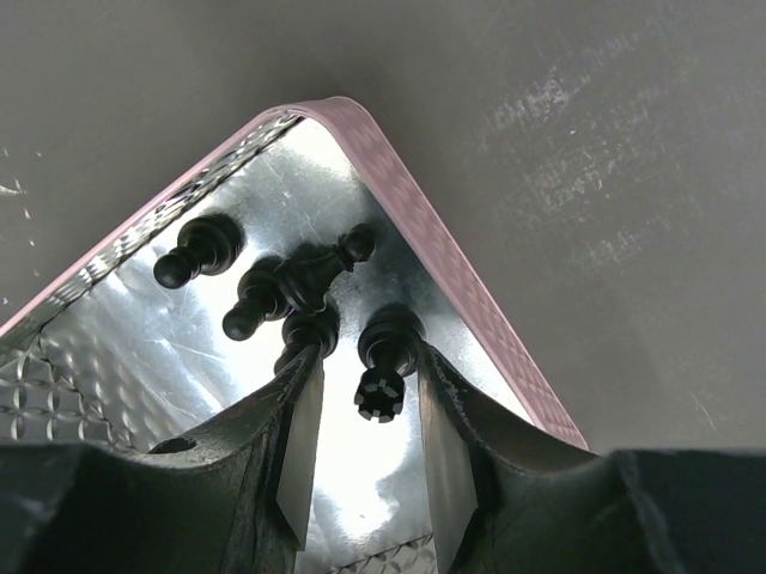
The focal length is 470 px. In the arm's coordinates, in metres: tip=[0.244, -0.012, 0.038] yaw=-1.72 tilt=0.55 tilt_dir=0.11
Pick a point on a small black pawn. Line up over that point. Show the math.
Small black pawn: pixel (208, 248)
Where the gripper would land: (371, 353)
Offset right in the picture ≈ -0.056 m
Offset up in the picture ≈ 0.030 m
Picture right, in the arm's axes = (cos(yaw), sin(yaw)) = (cos(-1.72), sin(-1.72)) = (-0.149, -0.989)
Picture up, in the arm's axes = (-sin(yaw), cos(yaw)) = (0.989, -0.149)
Move = offset right * picture right + offset up * picture up = -0.056 * (-0.149, -0.989) + 0.030 * (0.989, -0.149) = (0.038, 0.051) m
New position = tip + move = (0.244, -0.012) + (0.038, 0.051) = (0.282, 0.039) m
Length of the move = sqrt(0.038^2 + 0.051^2) = 0.064 m
Lined up before moving (within 0.02 m)? 0.064 >= 0.02, so no
